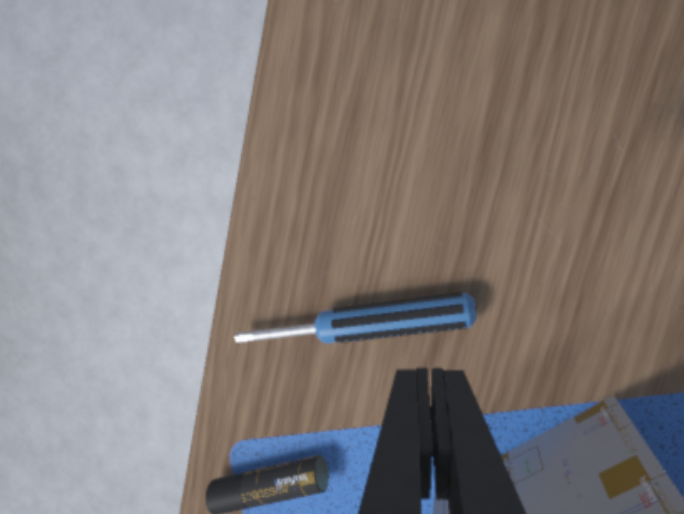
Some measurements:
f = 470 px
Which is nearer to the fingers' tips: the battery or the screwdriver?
screwdriver
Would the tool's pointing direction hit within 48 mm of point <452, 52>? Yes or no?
no
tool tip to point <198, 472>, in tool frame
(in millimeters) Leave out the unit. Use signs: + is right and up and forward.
-124, -160, +120
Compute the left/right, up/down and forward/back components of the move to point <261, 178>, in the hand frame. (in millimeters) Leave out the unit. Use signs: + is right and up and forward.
-80, +5, +156
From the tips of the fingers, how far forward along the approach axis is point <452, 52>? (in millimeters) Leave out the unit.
158
